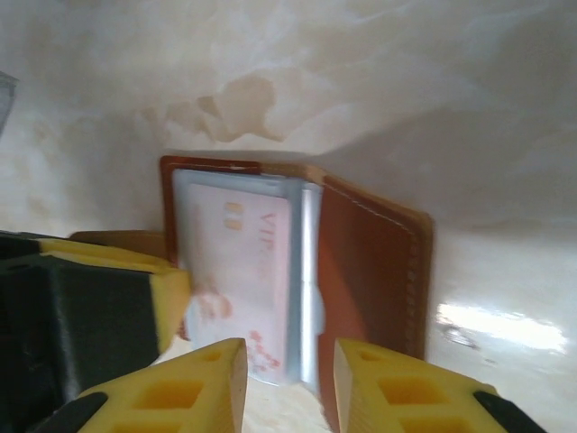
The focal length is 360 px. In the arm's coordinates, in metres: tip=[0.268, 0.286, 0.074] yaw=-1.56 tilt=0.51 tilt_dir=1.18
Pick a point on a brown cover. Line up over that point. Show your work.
Brown cover: pixel (375, 243)
Where the gripper would land: (347, 284)
Gap right in the picture: about 0.009 m
Gap up in the picture: about 0.018 m
Picture right, in the arm's axes = (cos(yaw), sin(yaw)) = (cos(-1.56), sin(-1.56)) = (0.011, -1.000)
Picture up, in the arm's axes = (-sin(yaw), cos(yaw)) = (1.000, 0.011)
Move = gap right * picture right + gap up * picture up = 0.009 * (0.011, -1.000) + 0.018 * (1.000, 0.011) = (0.018, -0.009) m
Goal = tip + move = (0.268, 0.286) + (0.018, -0.009) = (0.286, 0.277) m
Distance to move = sqrt(0.018^2 + (-0.009)^2) = 0.02012 m
Lined up before moving (within 0.02 m)? 0.02012 >= 0.02, so no
